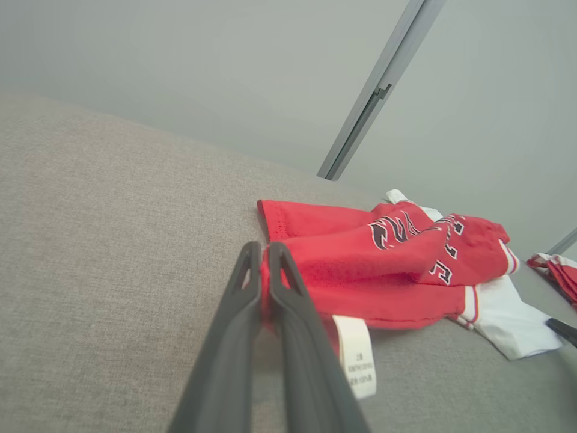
Prompt: Can you see whether point 47,214 or point 158,94 is farther from the camera?
Response: Point 158,94

Prompt: Give the depth of point 15,68 relative to the camera.
Response: 503 mm

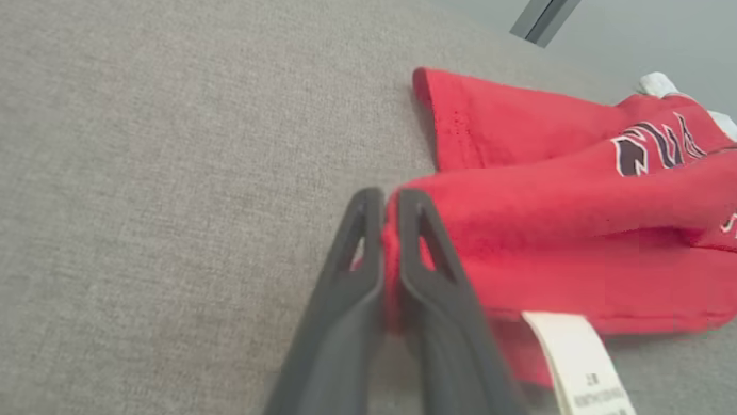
Prompt: Can you see whether point 687,363 or point 65,140 is farther from the camera?
Response: Point 687,363

Prompt: Give the depth of point 306,48 relative to the camera.
Response: 251 mm

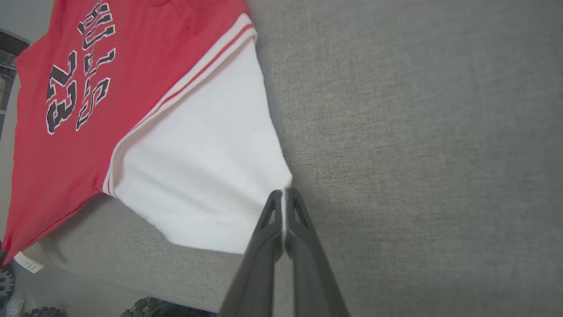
Prompt: Give the depth of point 187,245 relative to the camera.
Response: 142 mm

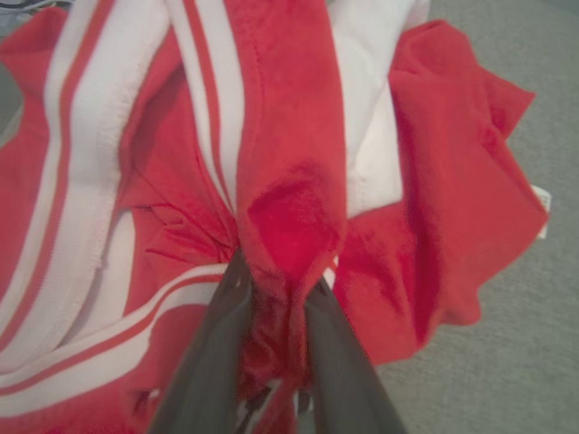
Prompt: Give the depth of point 573,28 relative to the camera.
Response: 202 mm

